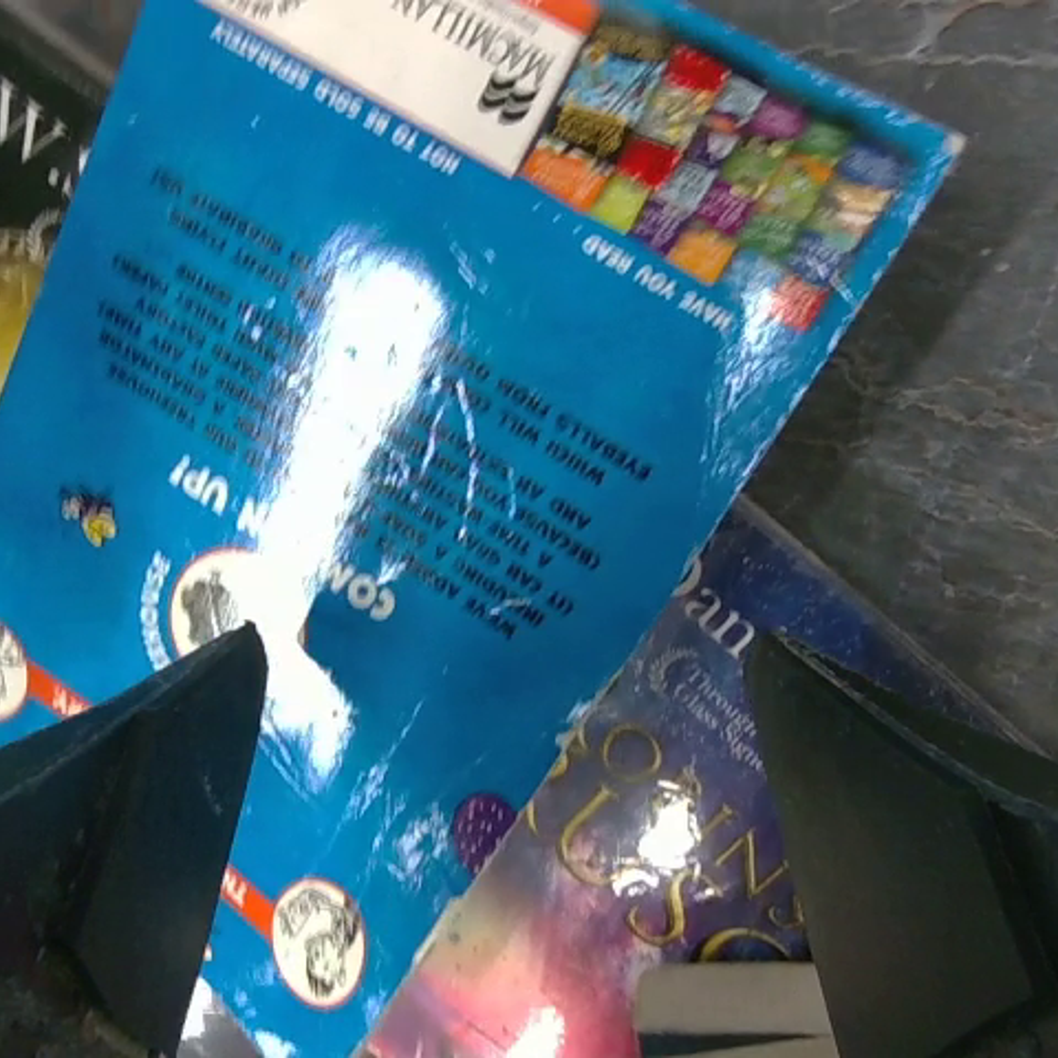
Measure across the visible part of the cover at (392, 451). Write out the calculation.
True size: about 12.7 cm
Edges: (63, 237), (652, 621)
Size in pixels = sqrt((652 - 63)^2 + (621 - 237)^2) = 703 px
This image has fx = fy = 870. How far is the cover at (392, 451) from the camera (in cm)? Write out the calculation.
Depth = focal length * true size / size in pixels = 870 * 12.7 / 703 = 15.7 cm
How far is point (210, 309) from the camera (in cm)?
15.3
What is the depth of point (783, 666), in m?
0.130
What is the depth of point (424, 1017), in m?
0.198
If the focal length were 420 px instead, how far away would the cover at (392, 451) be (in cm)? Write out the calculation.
Depth = focal length * true size / size in pixels = 420 * 12.7 / 703 = 7.6 cm
